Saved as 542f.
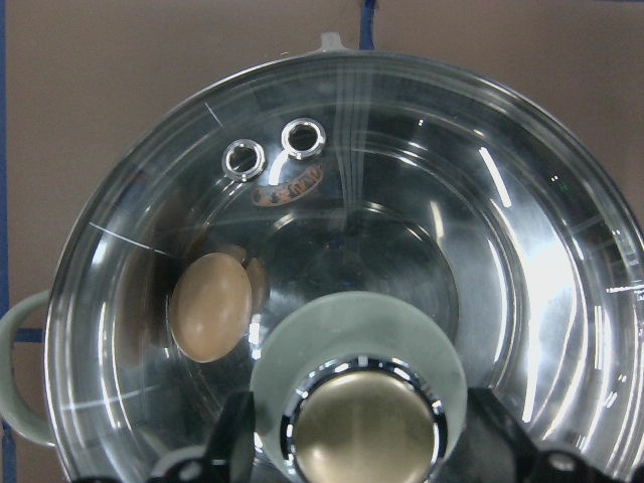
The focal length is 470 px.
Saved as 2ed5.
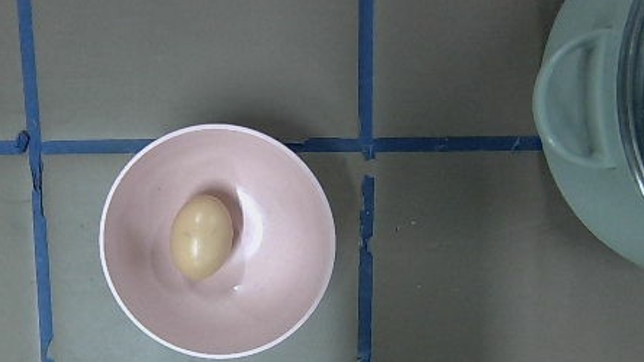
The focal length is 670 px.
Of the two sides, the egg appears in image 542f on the left.
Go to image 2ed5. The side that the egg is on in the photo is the left.
